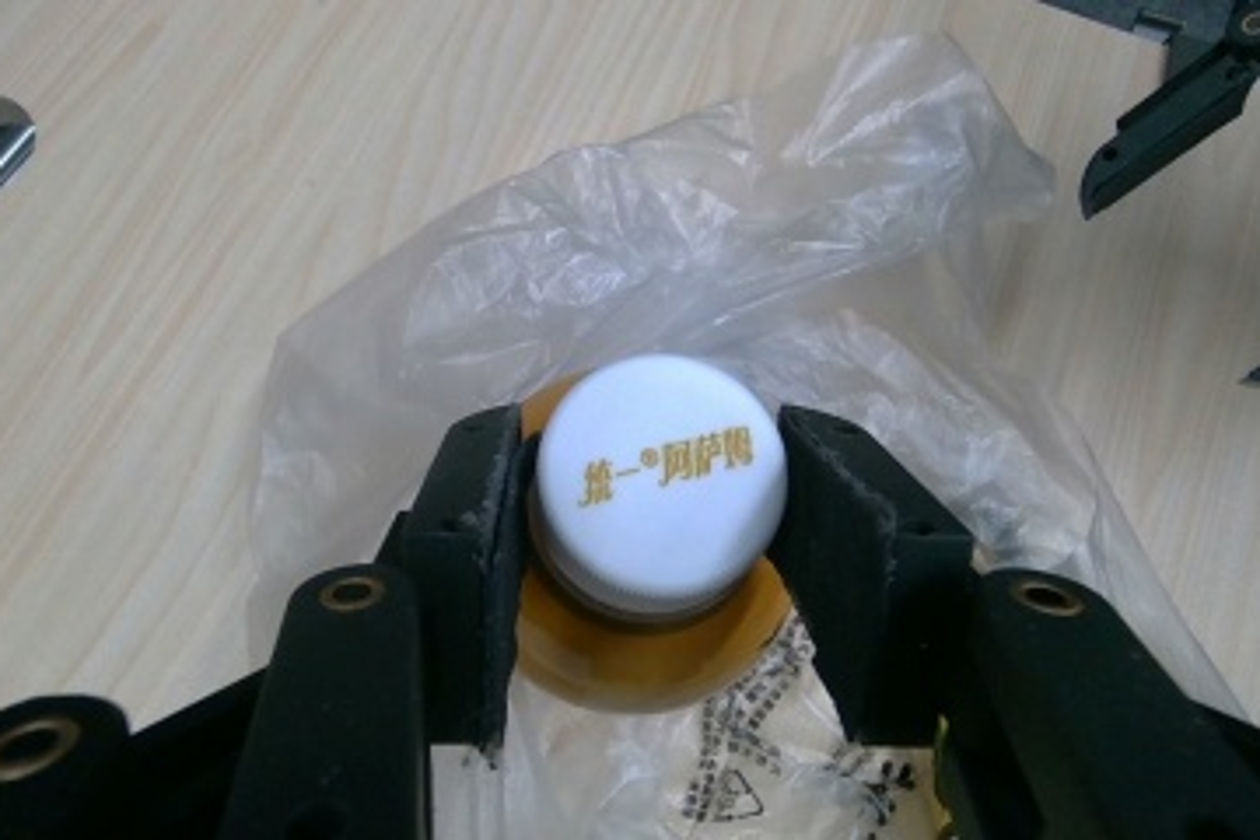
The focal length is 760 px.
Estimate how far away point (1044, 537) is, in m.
0.205
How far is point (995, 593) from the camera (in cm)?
6.8
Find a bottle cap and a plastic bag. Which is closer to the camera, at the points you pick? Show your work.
Bottle cap: pixel (659, 481), depth: about 9.1 cm
Plastic bag: pixel (750, 239), depth: about 23.9 cm
Compare the depths: 9.1 < 23.9
Closer: bottle cap
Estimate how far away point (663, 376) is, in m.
0.095
